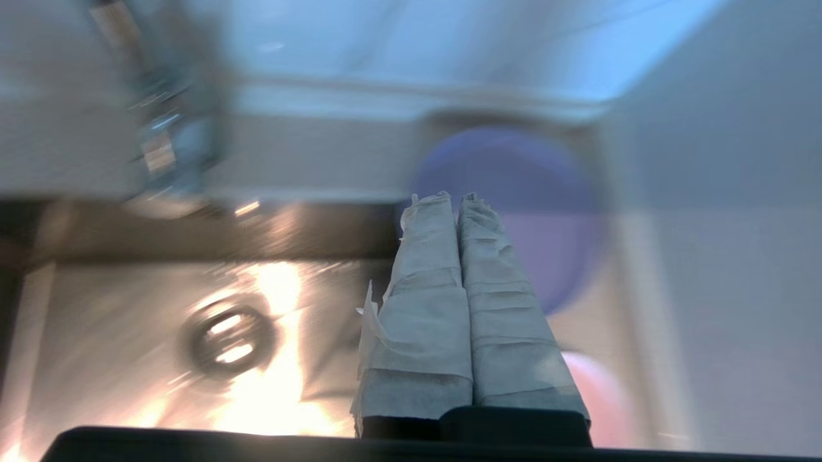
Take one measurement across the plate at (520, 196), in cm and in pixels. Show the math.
True span ≈ 20.1 cm
Edges: (454, 135), (594, 266)
Span in pixels = √((594 - 454)² + (266 - 135)²) = 192 px
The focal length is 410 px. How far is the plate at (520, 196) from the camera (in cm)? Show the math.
Distance = focal length × true span / span in pixels = 410 × 20.1 / 192 = 42.9 cm
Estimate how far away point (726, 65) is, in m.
0.344
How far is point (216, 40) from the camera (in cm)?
30.4
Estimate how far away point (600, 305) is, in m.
0.437
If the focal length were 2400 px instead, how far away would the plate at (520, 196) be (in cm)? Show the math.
Distance = focal length × true span / span in pixels = 2400 × 20.1 / 192 = 251.2 cm
